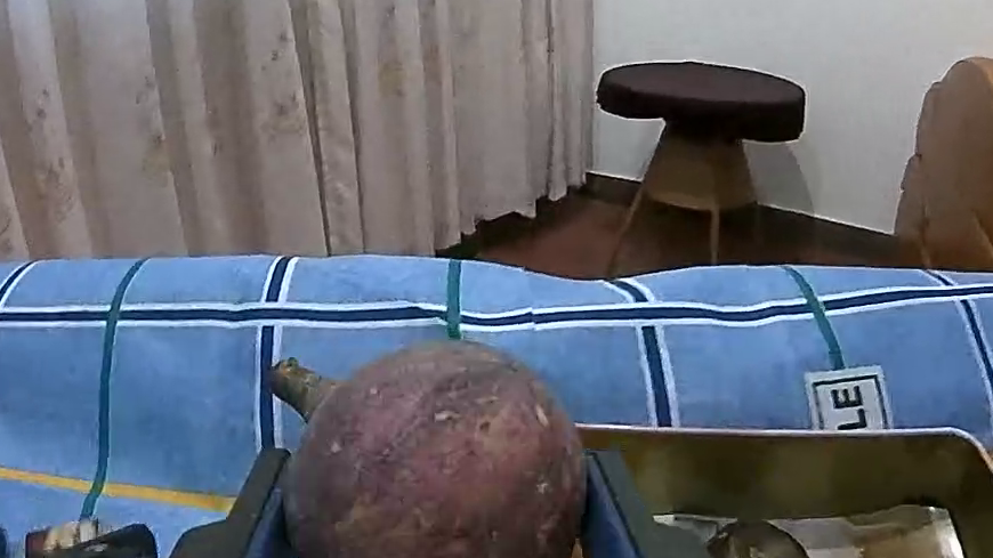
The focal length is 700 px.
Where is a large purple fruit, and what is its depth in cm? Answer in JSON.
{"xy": [436, 475], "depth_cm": 9.6}
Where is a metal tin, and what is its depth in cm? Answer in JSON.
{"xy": [715, 475], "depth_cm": 22.6}
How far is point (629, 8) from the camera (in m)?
2.253
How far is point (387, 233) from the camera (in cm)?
173.4
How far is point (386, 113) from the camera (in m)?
1.626
